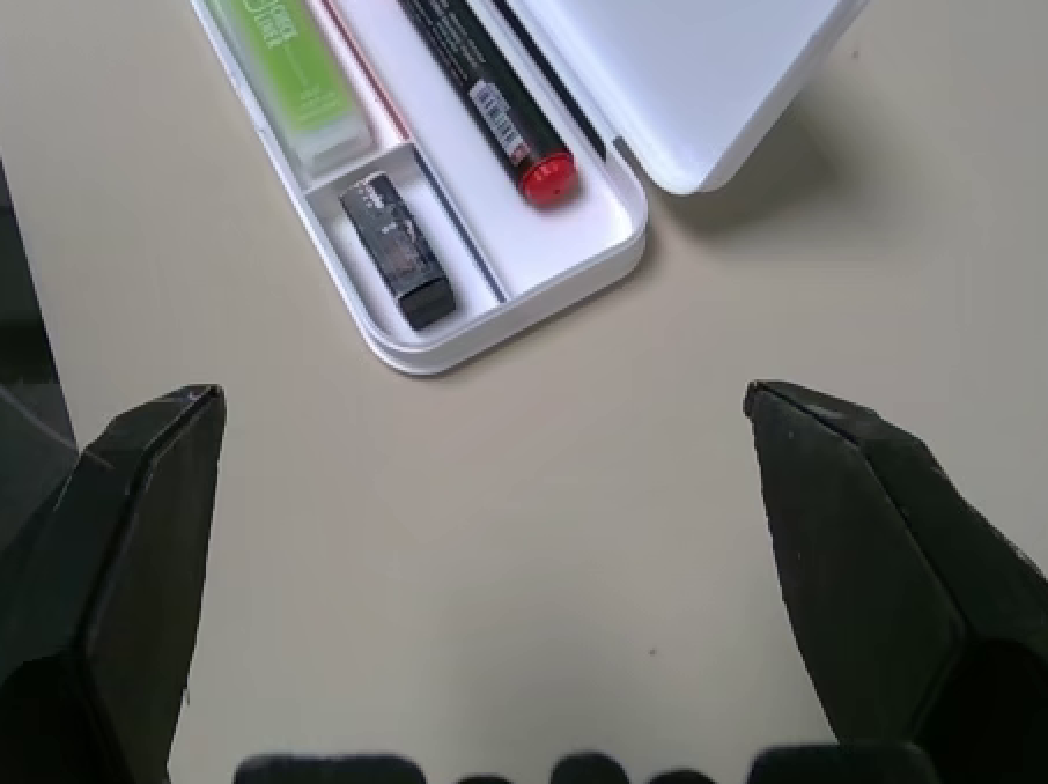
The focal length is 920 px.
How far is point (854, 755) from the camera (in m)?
0.063
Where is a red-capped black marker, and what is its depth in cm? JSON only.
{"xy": [535, 156], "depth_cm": 25.2}
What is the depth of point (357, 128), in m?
0.271
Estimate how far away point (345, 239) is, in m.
0.263
